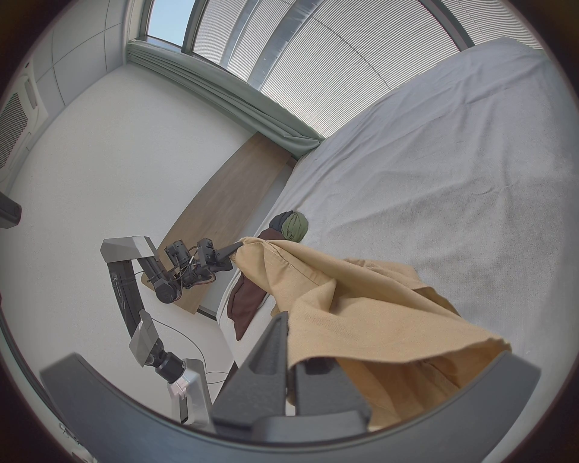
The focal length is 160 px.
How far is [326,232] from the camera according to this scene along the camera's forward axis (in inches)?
16.48

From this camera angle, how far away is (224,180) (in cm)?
104.8

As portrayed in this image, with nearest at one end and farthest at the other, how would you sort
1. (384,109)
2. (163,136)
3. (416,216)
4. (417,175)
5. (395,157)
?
(416,216), (417,175), (395,157), (384,109), (163,136)

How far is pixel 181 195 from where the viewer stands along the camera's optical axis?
91.7 centimetres

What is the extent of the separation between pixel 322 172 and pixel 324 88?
754mm

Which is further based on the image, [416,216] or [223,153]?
[223,153]

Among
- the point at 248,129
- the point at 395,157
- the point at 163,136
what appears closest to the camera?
the point at 395,157

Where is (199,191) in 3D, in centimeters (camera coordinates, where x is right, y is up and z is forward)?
(-60.6, 27.5, 95.4)

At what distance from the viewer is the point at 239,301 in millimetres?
535

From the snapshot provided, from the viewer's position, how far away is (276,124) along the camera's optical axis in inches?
43.68

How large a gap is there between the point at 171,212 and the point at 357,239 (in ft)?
3.525

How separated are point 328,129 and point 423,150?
1.061 m

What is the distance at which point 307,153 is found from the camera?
49.17 inches

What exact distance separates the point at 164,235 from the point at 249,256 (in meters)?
0.851

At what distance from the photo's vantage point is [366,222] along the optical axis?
315 millimetres

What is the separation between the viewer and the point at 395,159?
0.336 m

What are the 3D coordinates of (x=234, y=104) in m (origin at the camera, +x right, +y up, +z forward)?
(-0.449, 1.045, 1.023)

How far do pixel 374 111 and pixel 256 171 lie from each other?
911 millimetres

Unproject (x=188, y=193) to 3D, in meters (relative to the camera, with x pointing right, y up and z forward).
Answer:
(-0.693, 0.264, 0.945)

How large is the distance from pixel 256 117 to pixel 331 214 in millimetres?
1145

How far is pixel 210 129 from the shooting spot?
1.114 m

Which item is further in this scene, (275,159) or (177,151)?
(275,159)

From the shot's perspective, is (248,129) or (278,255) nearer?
(278,255)
